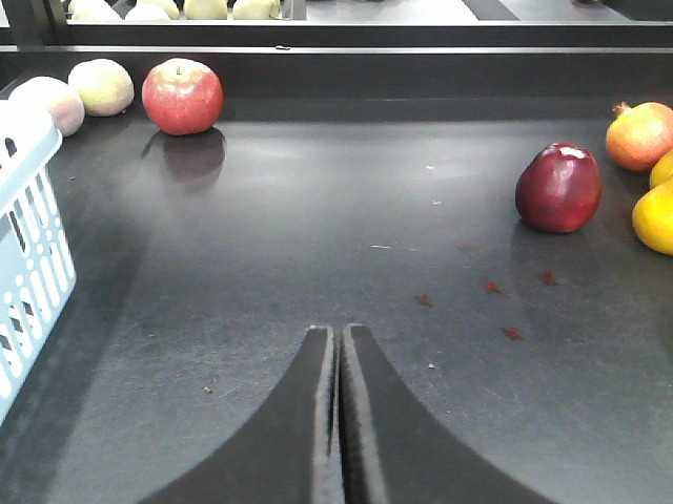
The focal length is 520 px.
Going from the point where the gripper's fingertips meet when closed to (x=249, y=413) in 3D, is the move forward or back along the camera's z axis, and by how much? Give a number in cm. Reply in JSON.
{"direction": "forward", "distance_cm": 24.5}

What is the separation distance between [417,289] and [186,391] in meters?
0.212

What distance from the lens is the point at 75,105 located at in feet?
2.199

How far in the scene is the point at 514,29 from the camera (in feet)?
2.861

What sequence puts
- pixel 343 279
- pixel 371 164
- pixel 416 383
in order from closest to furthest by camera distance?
pixel 416 383 → pixel 343 279 → pixel 371 164

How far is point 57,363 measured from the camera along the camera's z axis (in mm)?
396

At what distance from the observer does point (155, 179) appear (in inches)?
24.24

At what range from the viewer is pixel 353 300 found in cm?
45.5

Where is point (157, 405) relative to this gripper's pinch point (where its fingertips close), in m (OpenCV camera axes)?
(-0.125, 0.091, 0.248)

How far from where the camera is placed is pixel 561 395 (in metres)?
0.381

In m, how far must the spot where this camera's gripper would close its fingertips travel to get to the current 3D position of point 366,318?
0.322

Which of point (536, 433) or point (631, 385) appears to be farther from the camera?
point (631, 385)

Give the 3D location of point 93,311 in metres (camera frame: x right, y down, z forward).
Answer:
(-0.203, 0.065, 0.441)

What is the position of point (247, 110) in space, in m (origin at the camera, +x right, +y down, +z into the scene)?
(-0.130, -0.183, 0.775)

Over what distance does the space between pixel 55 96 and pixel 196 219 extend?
0.269 m

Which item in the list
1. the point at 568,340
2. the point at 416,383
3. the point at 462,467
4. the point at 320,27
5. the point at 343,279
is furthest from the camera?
the point at 320,27

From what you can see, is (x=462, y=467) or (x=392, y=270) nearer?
(x=462, y=467)

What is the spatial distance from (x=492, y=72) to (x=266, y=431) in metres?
0.811

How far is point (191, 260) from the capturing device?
497 mm

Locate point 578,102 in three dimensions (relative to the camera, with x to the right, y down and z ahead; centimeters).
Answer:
(37.7, -20.4, 81.5)

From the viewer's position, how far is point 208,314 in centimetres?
44.0

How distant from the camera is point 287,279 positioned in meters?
0.477

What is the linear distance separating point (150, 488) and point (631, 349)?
36.6 cm

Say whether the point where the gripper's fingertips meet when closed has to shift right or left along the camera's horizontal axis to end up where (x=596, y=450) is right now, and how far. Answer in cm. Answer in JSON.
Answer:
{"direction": "right", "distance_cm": 17.2}

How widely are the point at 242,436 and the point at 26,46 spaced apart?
2.887 ft

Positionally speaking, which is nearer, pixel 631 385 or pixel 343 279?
pixel 631 385

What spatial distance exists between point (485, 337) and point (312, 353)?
351mm
